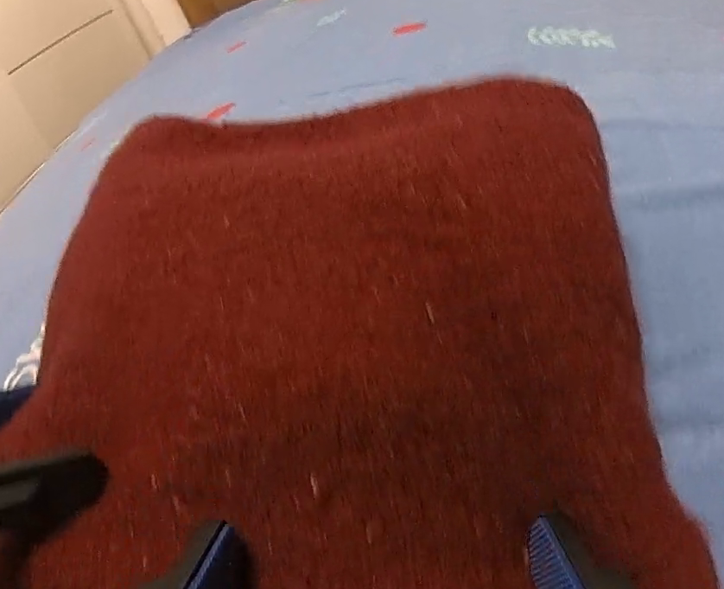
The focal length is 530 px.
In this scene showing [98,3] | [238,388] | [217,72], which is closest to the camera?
[238,388]

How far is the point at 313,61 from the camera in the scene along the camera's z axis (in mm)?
611

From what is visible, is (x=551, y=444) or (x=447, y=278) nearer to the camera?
(x=551, y=444)

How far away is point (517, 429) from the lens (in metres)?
0.12

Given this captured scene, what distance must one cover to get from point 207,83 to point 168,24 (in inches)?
53.83

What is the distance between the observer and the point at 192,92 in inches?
28.99

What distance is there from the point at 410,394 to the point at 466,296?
1.21 inches

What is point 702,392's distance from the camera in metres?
0.16

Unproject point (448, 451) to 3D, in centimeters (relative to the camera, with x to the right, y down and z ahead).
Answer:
(2.0, 3.5, 11.6)

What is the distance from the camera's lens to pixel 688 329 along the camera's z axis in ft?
0.58

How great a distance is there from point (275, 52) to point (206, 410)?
2.382 feet

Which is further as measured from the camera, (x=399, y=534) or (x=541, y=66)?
(x=541, y=66)

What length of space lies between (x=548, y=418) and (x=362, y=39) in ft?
2.03

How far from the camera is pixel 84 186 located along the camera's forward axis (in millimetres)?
614

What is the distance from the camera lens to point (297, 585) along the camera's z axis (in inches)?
4.08

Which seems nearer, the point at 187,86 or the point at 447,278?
the point at 447,278

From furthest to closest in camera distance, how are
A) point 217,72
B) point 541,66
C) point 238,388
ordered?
point 217,72
point 541,66
point 238,388

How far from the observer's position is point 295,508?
0.11 m

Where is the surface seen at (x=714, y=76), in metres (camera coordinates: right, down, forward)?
(0.259, -0.179, 0.320)

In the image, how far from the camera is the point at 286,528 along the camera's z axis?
0.366 ft

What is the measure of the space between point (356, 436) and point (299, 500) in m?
0.02

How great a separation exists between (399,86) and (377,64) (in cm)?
9.2

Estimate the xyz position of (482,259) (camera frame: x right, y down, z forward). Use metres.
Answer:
(0.032, -0.010, 0.142)
